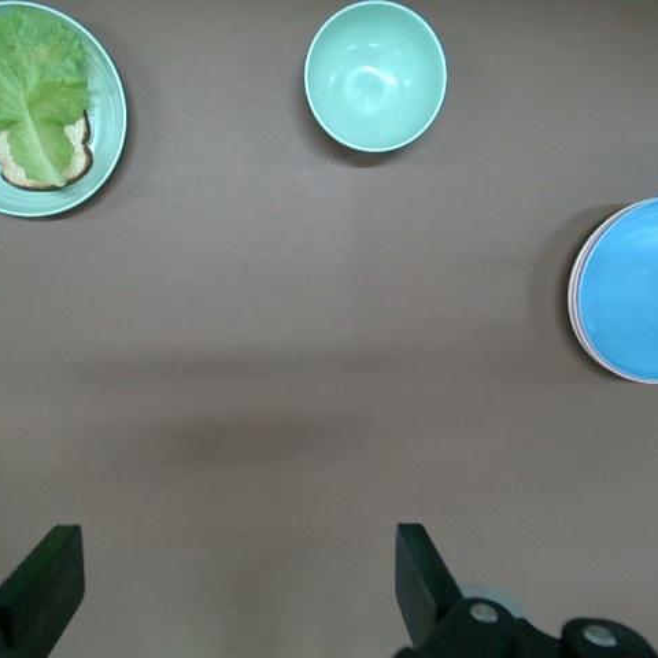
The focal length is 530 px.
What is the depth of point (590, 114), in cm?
55.7
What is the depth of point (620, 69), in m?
0.55
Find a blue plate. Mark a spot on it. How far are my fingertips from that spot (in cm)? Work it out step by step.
Where the fingertips would meet: pixel (241, 535), depth ≈ 16.4 cm
Blue plate: pixel (640, 300), depth ≈ 58.2 cm
Forward = object depth − fingertip depth = 58.2 − 16.4 = 41.8 cm
Right of the fingertips ≈ 41.5 cm
Down from the fingertips ≈ -10.0 cm
Straight-line distance = √(forward² + right² + down²) = √(41.8² + 41.5² + (-10.0)²) = 59.7 cm
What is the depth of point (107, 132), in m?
0.54
